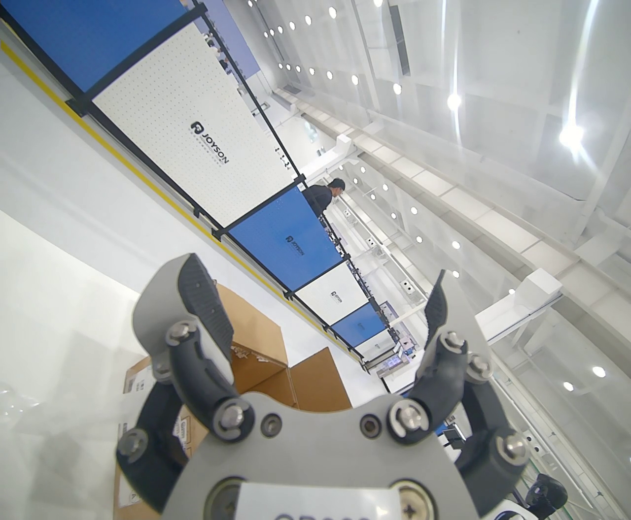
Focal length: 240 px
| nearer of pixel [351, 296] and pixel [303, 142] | Pixel [351, 296]. |
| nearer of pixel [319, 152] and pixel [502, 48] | Pixel [502, 48]. |
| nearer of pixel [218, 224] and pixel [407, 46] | Pixel [218, 224]. |
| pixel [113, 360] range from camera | 39 centimeters. |
